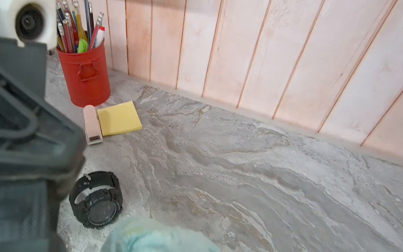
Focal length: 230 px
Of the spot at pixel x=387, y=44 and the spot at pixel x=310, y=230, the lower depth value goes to the spot at pixel x=310, y=230.
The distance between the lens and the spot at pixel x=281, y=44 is 45.8 centimetres.
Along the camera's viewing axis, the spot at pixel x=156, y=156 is 39.2 centimetres out.
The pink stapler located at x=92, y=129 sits 37.8 centimetres from the camera.
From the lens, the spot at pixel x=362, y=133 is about 49.2 centimetres away.
